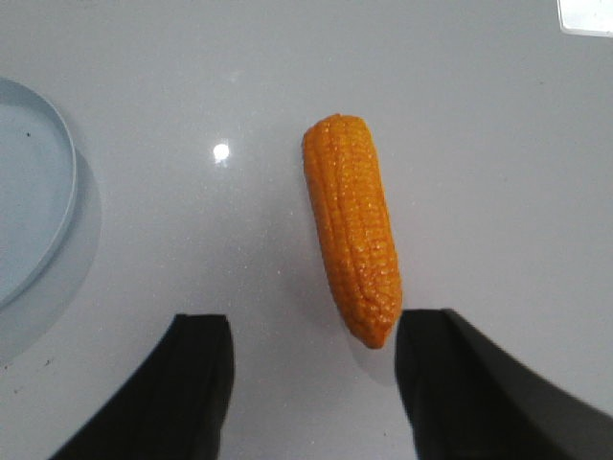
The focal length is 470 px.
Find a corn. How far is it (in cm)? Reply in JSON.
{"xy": [341, 163], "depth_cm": 26.4}
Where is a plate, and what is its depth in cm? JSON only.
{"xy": [36, 149], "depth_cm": 32.3}
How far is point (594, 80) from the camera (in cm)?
33.5
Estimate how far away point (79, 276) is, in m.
0.288
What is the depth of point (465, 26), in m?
0.357
